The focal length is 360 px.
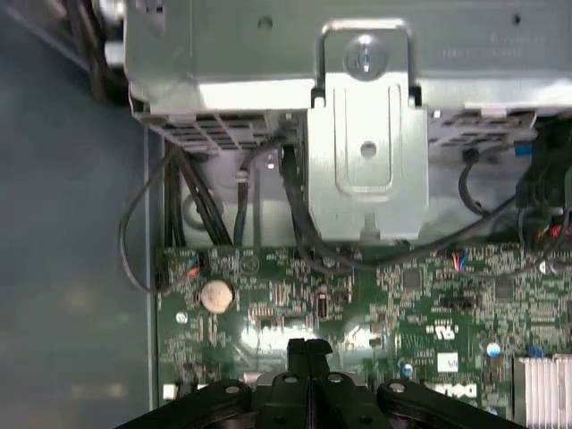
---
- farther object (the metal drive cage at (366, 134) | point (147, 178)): point (147, 178)
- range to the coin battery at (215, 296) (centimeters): 22
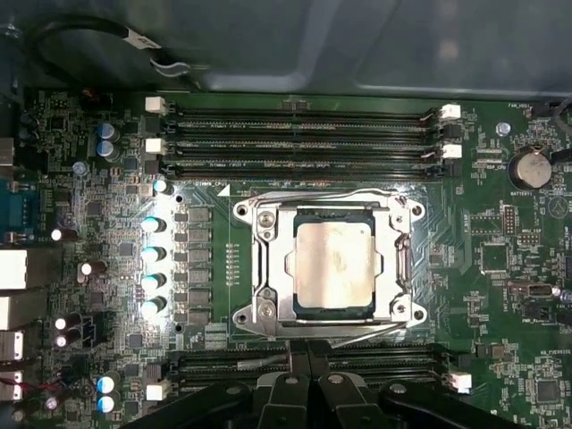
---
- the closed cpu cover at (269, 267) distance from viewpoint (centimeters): 18
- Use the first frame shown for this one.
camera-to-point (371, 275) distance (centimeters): 22
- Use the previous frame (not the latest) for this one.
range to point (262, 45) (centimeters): 14
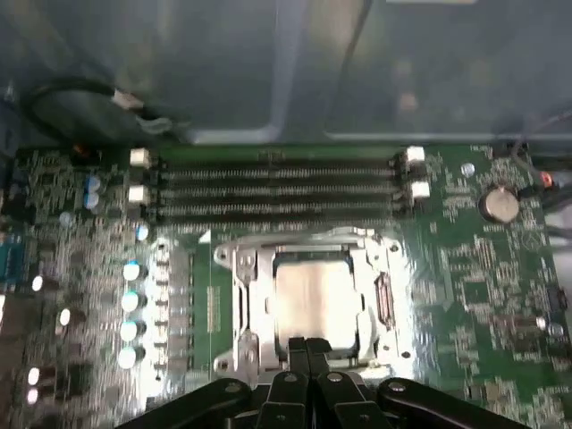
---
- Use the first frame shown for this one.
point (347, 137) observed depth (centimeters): 14
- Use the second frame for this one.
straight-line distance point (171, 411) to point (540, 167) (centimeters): 21
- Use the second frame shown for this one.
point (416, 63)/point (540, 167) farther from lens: point (540, 167)
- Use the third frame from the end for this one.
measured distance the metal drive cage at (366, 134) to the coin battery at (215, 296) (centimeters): 14
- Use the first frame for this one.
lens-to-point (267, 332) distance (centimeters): 22
